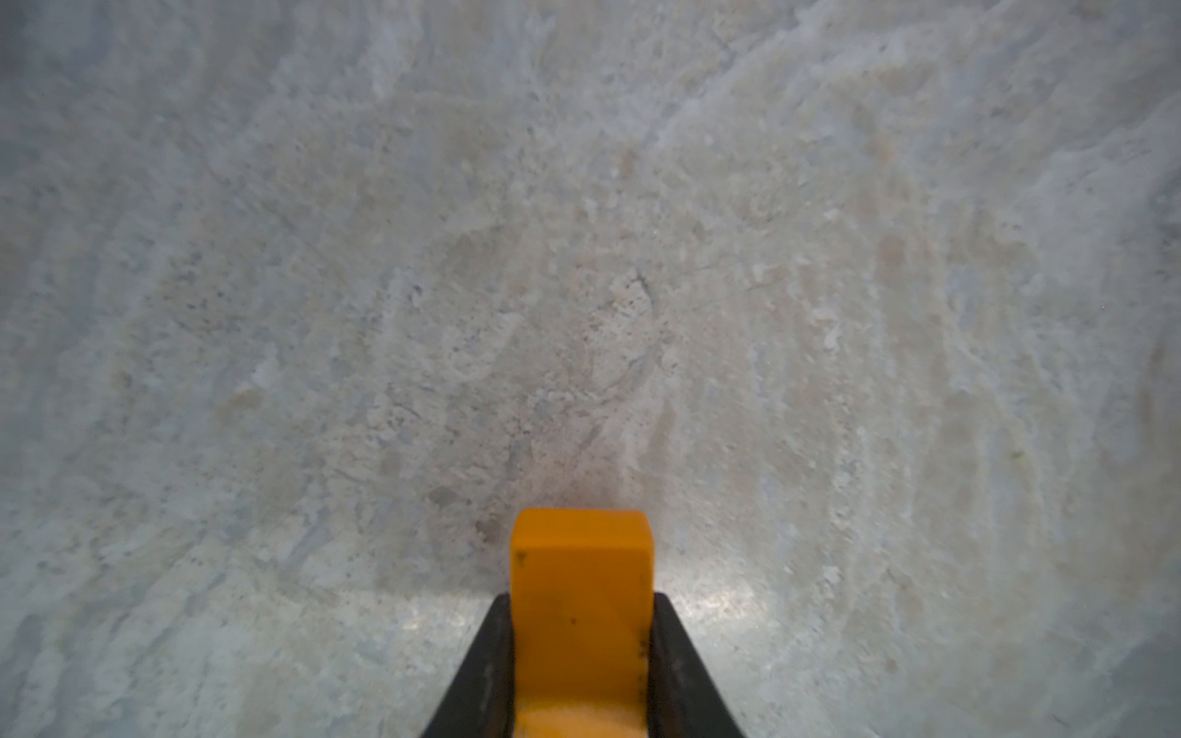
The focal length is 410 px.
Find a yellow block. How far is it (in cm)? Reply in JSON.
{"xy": [584, 555], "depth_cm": 7.8}
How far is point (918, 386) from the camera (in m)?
0.102
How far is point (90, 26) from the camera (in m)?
0.075
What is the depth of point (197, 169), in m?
0.080
